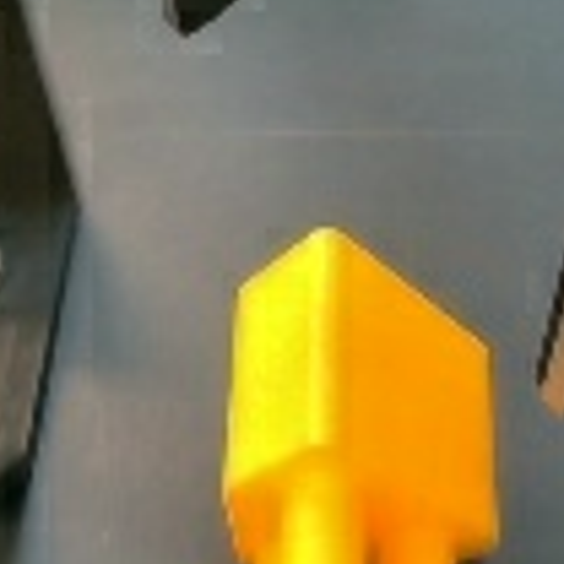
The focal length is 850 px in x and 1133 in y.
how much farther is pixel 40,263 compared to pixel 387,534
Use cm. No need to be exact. Around 8 centimetres deeper.
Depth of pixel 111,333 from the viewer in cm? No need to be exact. About 27 centimetres.
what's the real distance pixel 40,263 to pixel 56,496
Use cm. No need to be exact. I'd say 6 centimetres.
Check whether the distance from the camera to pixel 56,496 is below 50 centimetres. Yes.
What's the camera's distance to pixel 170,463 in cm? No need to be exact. I'd estimate 24 centimetres.
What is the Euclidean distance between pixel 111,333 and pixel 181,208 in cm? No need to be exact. Estimated: 4 centimetres.
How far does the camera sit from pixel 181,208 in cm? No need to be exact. It's about 29 centimetres away.
